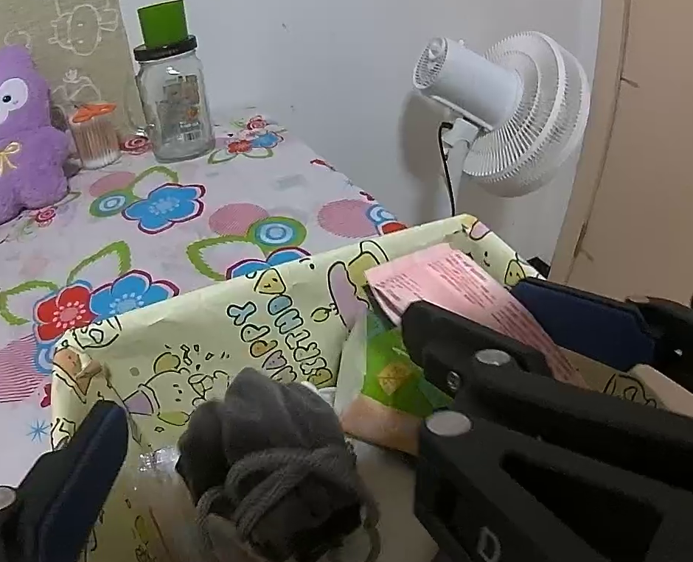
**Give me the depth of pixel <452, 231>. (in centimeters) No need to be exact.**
21 centimeters, roughly.

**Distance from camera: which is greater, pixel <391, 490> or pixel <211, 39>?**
Pixel <211, 39> is deeper.

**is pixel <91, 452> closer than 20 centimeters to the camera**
Yes.

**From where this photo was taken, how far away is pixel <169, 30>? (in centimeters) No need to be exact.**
Looks like 40 centimeters.

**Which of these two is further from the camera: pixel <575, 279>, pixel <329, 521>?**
That's pixel <575, 279>.

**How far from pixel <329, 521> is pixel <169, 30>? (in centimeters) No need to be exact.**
They're about 48 centimeters apart.

